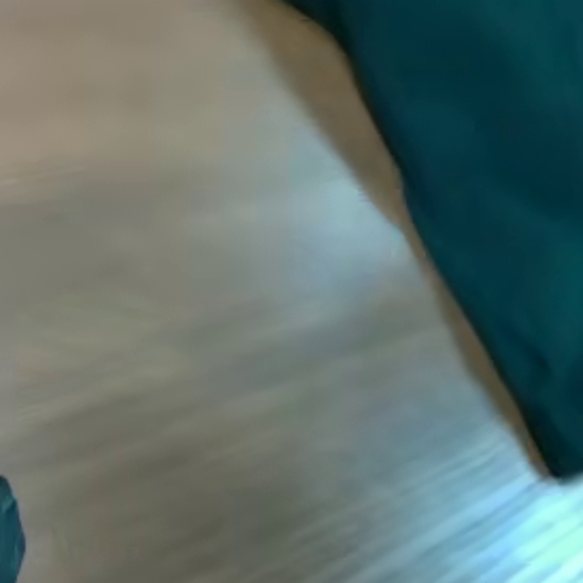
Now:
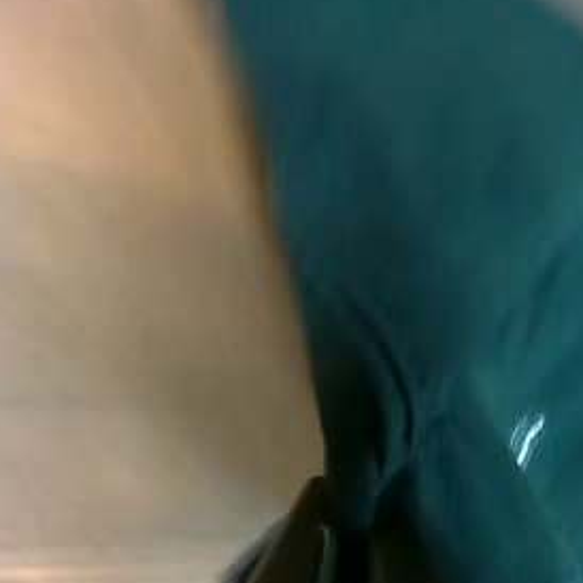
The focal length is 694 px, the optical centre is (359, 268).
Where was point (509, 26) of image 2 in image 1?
out of view
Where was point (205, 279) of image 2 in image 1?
[20, 293]
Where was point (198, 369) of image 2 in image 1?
[58, 398]
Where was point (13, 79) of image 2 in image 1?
out of view
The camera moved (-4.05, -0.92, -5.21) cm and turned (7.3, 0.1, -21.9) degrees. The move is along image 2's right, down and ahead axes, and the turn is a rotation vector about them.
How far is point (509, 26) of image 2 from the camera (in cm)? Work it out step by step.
In image 1: out of view, so can't triangulate
Estimated depth ≈ 32.3 cm
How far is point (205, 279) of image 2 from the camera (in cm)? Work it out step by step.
In image 1: (20, 293)
Lens distortion: small
Corrected for the turn = (20, 293) rotated by (-7.3, -0.1, 21.9) degrees = (17, 251)
Shift in x = 17 - 205 = -188 px
Pixels from centre = 17 - 359 = -342 px
Depth = (focal length × move right - pixels from centre × move ahead) / shift = (694 × (-4.05) - (-342) × (-5.21)) / (-188) = (-2810.7 - 1781.82) / (-188) = -4592.52 / (-188) = 24.4 cm
